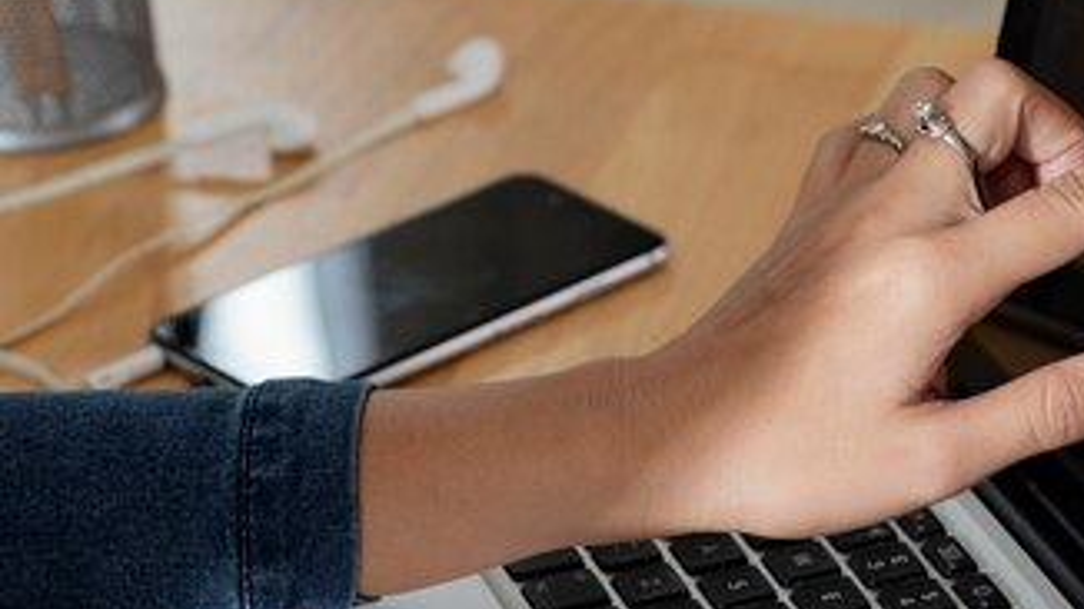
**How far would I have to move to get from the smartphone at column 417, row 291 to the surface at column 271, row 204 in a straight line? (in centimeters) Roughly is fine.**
8 cm.

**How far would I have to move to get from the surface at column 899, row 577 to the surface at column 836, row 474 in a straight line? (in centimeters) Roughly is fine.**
6 cm.

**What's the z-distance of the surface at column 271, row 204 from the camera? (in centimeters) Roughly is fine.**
125 cm.

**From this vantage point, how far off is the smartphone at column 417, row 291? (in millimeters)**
1191 mm.

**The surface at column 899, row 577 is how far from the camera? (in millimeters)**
1066 mm.

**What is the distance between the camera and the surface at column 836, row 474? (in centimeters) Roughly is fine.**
101 cm.

